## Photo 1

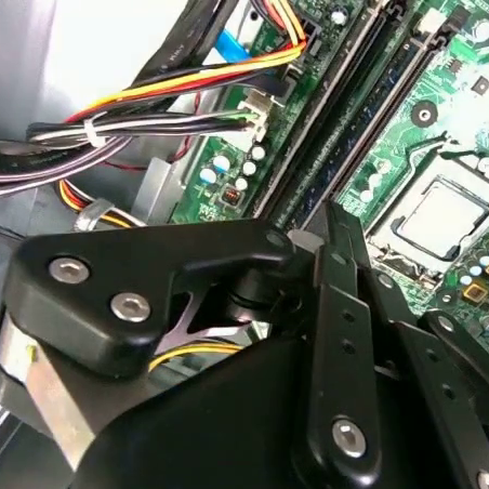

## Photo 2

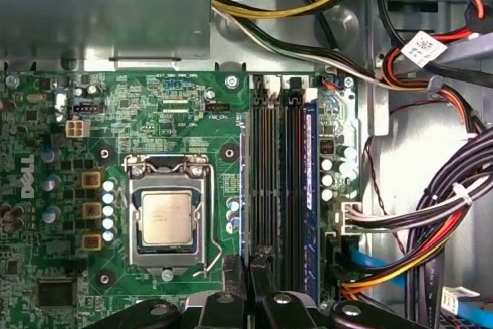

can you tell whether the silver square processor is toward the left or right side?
Left

